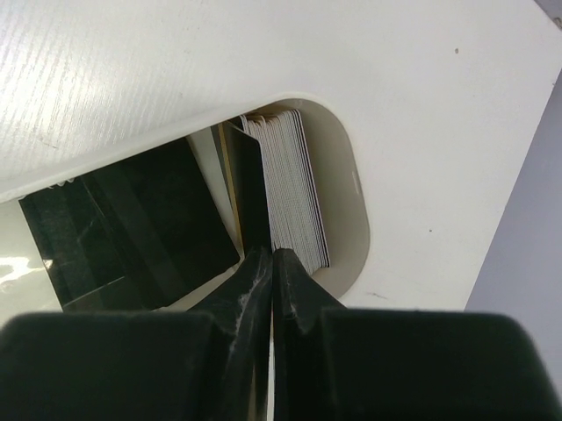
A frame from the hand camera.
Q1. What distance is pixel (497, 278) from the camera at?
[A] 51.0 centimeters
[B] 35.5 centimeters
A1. B

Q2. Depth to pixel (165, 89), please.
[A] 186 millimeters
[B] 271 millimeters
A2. A

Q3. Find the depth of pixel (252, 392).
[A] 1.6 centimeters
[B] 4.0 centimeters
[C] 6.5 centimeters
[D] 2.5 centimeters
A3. C

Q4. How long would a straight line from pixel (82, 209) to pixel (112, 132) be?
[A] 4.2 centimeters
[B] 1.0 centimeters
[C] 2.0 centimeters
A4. A

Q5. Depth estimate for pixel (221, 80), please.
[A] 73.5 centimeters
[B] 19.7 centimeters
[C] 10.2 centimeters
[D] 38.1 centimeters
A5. B

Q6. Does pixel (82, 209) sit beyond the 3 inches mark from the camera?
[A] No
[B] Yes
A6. B

